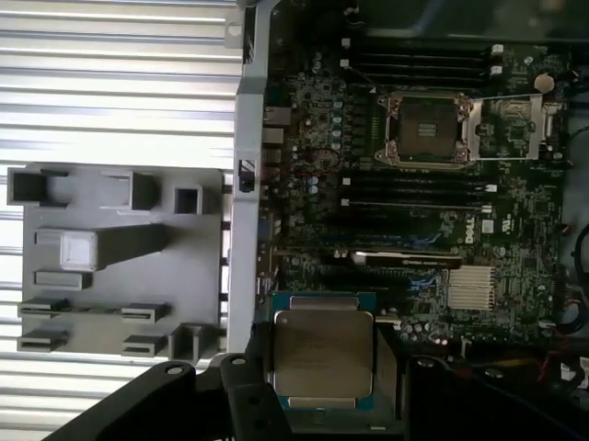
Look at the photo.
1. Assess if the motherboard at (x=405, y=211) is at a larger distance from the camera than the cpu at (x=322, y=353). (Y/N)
Y
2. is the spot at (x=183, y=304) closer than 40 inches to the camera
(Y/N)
Y
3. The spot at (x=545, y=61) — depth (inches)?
14.3
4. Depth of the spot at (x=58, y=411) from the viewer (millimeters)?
412
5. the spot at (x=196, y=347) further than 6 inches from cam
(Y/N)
Y
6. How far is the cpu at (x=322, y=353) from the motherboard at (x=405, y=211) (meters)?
0.247
